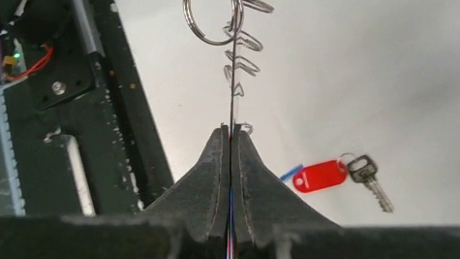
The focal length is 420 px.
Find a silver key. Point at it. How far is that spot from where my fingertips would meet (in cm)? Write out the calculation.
Where the fingertips would meet: pixel (230, 137), depth ≈ 14.9 cm
Silver key: pixel (360, 167), depth ≈ 36.7 cm
Forward = object depth − fingertip depth = 36.7 − 14.9 = 21.8 cm
Right of the fingertips ≈ 11.2 cm
Down from the fingertips ≈ 5.1 cm
Total distance = √(forward² + right² + down²) = √(21.8² + 11.2² + 5.1²) = 25.0 cm
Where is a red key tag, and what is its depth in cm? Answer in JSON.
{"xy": [323, 175], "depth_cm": 37.0}
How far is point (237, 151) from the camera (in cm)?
11.9
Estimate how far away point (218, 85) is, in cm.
41.9
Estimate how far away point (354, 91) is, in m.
0.390
